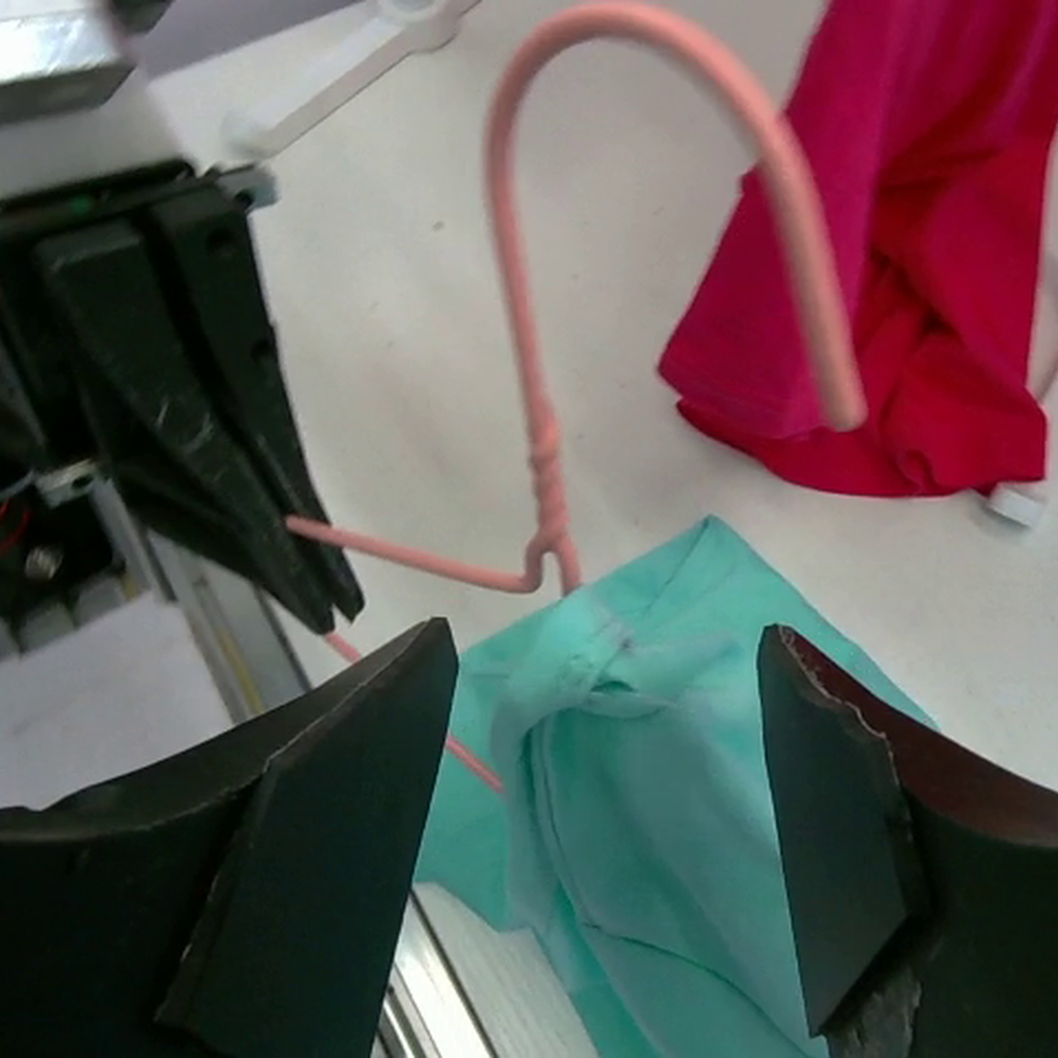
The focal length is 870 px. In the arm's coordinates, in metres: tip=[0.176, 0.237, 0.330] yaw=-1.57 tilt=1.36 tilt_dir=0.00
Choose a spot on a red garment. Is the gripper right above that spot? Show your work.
Red garment: pixel (929, 100)
Spot straight below the gripper: (622, 846)
Error right in the picture ≈ 0.150 m
Error up in the picture ≈ 0.350 m
Picture right, in the arm's axes = (cos(yaw), sin(yaw)) = (cos(-1.57), sin(-1.57)) = (0.001, -1.000)
Picture up, in the arm's axes = (-sin(yaw), cos(yaw)) = (1.000, 0.001)
Move = error right * picture right + error up * picture up = 0.150 * (0.001, -1.000) + 0.350 * (1.000, 0.001) = (0.350, -0.150) m
New position = tip + move = (0.176, 0.237) + (0.350, -0.150) = (0.526, 0.087) m
Distance to move = sqrt(0.350^2 + (-0.150)^2) = 0.381 m
Lined up (within 0.02 m)? 0.381 >= 0.02, so no
